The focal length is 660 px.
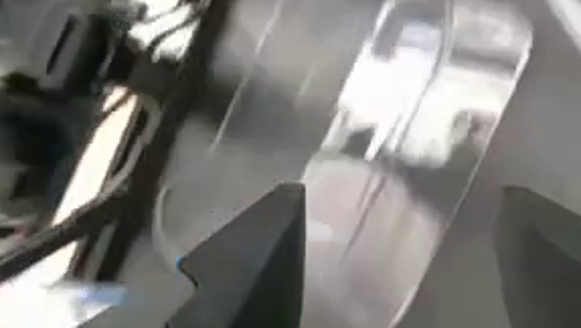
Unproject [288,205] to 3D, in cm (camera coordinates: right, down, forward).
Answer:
(0.0, 0.6, 9.6)

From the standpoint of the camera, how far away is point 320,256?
0.499 metres

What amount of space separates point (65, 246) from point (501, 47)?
19.32 inches

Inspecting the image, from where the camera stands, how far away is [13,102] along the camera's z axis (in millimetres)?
2814

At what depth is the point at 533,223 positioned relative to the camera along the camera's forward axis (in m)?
0.088

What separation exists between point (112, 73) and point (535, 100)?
43.1 centimetres

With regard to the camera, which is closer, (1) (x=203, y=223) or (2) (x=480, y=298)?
(2) (x=480, y=298)

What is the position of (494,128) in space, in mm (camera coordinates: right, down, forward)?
(130, -23, 407)

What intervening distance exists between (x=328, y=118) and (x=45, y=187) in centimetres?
246.0

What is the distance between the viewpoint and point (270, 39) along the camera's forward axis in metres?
0.621

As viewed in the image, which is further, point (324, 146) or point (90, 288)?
point (90, 288)

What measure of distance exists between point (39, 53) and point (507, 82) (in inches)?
17.18

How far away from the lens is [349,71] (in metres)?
0.524

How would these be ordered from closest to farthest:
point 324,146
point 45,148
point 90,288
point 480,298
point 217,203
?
point 480,298 → point 324,146 → point 217,203 → point 90,288 → point 45,148

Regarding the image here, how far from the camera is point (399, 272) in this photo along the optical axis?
43.9 cm

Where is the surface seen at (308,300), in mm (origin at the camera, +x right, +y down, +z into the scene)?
(15, 99, 498)

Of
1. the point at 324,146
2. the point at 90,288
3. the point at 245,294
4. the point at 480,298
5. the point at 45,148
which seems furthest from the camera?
the point at 45,148

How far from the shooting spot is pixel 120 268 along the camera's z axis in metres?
0.722

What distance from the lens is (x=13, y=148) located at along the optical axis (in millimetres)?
2727

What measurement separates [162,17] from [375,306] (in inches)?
17.81

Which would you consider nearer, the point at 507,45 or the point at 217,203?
the point at 507,45

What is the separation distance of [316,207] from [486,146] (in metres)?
0.154

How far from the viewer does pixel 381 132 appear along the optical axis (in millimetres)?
482
